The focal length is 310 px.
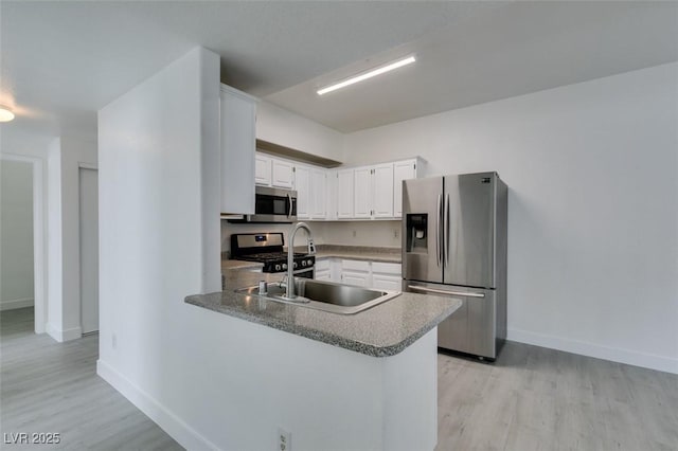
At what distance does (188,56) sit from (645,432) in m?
3.79

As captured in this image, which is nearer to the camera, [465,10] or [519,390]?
[465,10]

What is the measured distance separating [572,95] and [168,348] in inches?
174

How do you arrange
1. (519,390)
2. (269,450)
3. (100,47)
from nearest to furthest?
(269,450), (100,47), (519,390)

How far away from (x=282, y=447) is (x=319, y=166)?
392 cm

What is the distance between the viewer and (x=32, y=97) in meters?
2.50

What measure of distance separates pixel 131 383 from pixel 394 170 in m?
3.53

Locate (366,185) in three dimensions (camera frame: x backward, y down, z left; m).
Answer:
(-4.38, -0.57, -0.39)

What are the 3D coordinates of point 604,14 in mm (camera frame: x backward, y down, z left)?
(-2166, -1496, -1879)

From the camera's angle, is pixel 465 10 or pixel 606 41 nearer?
pixel 465 10

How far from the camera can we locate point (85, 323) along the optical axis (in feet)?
12.5

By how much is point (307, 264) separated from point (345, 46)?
2599mm

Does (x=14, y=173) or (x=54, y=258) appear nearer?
(x=54, y=258)

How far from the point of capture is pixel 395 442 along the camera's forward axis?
1.20 meters

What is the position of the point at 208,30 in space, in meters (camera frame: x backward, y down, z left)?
(-1.64, -1.05, 0.70)

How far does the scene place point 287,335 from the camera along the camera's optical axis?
54.3 inches

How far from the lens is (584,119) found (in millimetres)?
3229

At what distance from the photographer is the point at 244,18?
1.54m

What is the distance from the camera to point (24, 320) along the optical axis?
4.47 metres

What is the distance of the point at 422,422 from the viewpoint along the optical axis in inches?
58.5

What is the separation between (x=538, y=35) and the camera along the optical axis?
2404 mm

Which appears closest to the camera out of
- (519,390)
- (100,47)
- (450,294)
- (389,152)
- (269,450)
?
(269,450)

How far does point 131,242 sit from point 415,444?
2.32m
